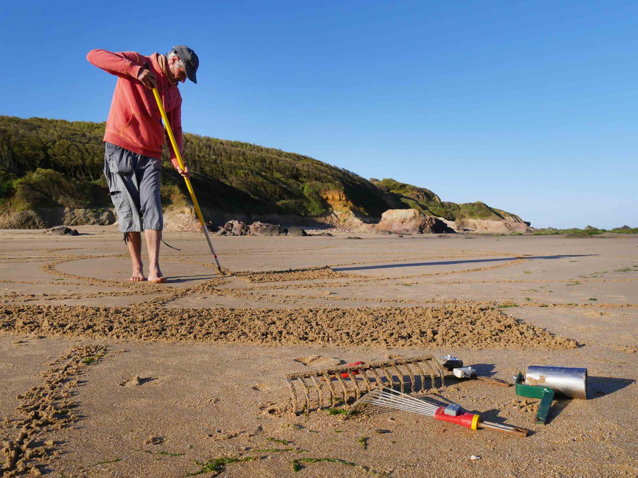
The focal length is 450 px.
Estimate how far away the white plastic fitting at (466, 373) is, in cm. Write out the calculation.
Edge pixels: (452, 374), (476, 371)
True size ≈ 12.3 cm
Size in the image = √((476 − 452)² + (374 − 371)²) = 24 px
Distance from the camera = focal length × true size / size in the image = 450 × 12.3 / 24 = 230.6 cm
